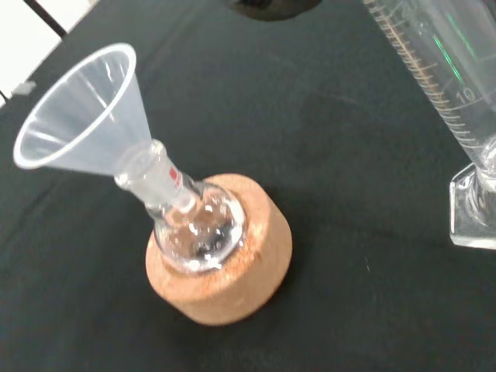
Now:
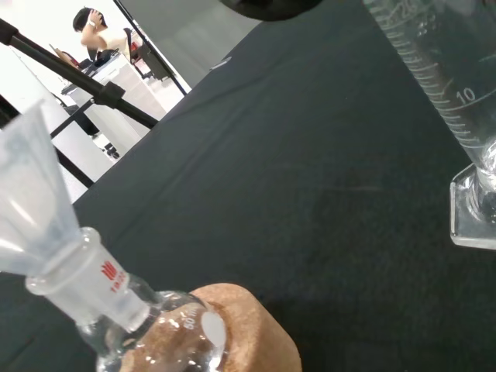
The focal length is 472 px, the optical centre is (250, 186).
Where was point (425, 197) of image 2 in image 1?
[393, 117]
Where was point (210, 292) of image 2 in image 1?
[227, 181]
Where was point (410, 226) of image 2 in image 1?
[378, 140]
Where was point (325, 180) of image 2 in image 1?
[311, 83]
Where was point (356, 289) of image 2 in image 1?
[333, 185]
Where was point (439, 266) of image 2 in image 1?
[395, 176]
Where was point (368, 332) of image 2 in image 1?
[340, 217]
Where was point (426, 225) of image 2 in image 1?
[390, 141]
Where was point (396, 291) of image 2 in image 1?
[362, 191]
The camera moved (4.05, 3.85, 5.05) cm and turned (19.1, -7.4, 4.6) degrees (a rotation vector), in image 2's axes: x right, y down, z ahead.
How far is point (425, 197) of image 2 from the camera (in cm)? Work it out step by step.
Same point in image 1: (393, 117)
Lens distortion: small
Corrected for the turn = (393, 117) rotated by (-19.1, 7.4, -4.6) degrees = (464, 262)
Parallax in y = 262 − 197 = 65 px
Pixels from centre = 262 − 186 = 76 px
Depth = (focal length × move down − pixels from centre × move ahead) / parallax = (472 × 3.85 − 76 × 5.05) / 65 = (1817.2 − 383.8) / 65 = 1433.4 / 65 = 22.1 cm
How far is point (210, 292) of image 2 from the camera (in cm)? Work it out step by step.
Same point in image 1: (227, 181)
Lens distortion: small
Corrected for the turn = (227, 181) rotated by (-19.1, 7.4, -4.6) degrees = (295, 344)
Parallax in x = 295 − 210 = 85 px
Pixels from centre = 295 − 250 = 45 px
Depth = (focal length × move right − pixels from centre × move ahead) / parallax = (472 × 4.05 − 45 × 5.05) / 85 = (1911.6 − 227.25) / 85 = 1684.35 / 85 = 19.8 cm
